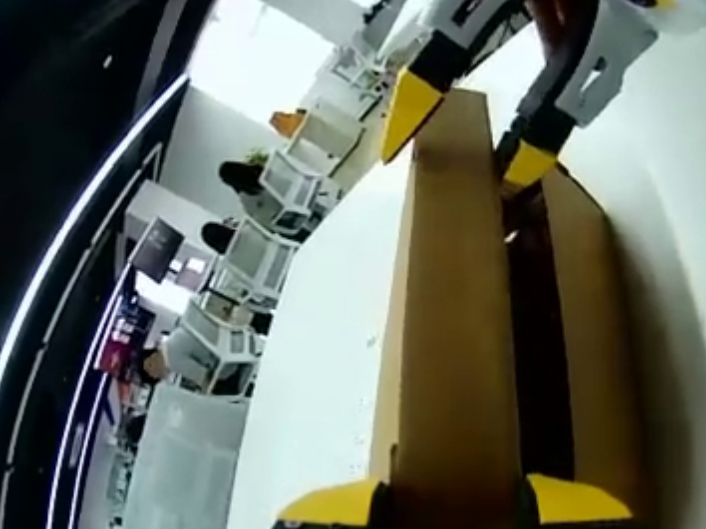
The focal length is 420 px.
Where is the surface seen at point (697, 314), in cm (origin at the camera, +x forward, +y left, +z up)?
(18.5, -20.3, -2.7)

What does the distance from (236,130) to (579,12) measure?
19.449ft

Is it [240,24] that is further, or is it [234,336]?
[240,24]

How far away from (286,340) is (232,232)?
2232 mm

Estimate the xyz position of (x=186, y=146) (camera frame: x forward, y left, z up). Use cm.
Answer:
(574.7, 255.2, 175.5)

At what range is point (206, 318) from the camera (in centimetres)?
274.4

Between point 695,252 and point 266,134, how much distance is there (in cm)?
579.3

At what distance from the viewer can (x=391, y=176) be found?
0.803 metres

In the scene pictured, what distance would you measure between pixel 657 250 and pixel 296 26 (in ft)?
17.403

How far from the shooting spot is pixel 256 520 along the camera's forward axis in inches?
25.94

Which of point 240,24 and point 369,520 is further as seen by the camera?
point 240,24

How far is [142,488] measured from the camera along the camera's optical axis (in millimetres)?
850

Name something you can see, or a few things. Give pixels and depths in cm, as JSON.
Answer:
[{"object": "box", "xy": [585, 332], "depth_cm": 18.3}]

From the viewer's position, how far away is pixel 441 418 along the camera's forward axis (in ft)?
0.397

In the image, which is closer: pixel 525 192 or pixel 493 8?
pixel 493 8

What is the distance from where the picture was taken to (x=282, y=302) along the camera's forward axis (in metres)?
1.146

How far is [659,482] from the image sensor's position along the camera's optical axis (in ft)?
0.524

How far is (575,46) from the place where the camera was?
0.161 metres
